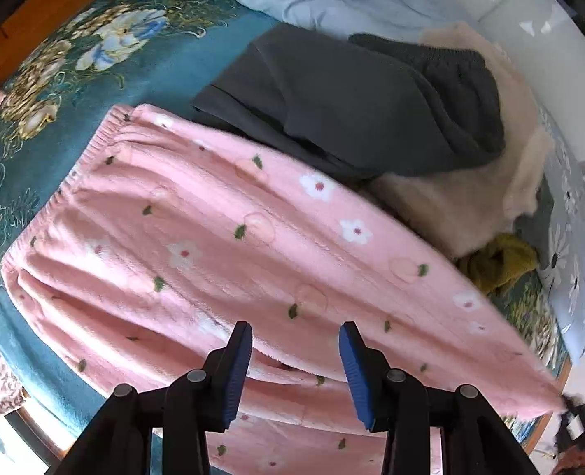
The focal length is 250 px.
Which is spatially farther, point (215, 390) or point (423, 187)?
point (423, 187)

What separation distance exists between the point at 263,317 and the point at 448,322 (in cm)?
23.4

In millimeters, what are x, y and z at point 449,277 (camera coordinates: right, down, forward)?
(185, 43, 254)

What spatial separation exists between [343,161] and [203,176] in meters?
0.144

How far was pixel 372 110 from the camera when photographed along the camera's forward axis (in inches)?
8.21

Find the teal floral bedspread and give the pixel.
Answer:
[48,96]

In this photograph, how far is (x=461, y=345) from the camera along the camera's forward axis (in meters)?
0.268

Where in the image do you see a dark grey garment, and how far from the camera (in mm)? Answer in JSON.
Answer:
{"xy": [361, 100], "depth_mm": 208}

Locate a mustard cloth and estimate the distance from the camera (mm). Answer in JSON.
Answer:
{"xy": [501, 261], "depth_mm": 246}

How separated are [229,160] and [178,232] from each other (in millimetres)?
94

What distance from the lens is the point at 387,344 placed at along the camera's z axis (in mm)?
256

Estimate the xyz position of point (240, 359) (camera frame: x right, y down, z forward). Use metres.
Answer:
(-0.020, 0.047, 0.088)

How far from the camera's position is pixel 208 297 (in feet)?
0.727

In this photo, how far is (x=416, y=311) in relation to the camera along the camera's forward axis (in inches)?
10.45

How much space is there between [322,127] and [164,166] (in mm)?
171

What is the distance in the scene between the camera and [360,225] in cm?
26.5

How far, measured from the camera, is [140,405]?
57mm

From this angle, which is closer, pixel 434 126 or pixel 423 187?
pixel 434 126

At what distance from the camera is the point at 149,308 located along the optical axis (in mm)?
209
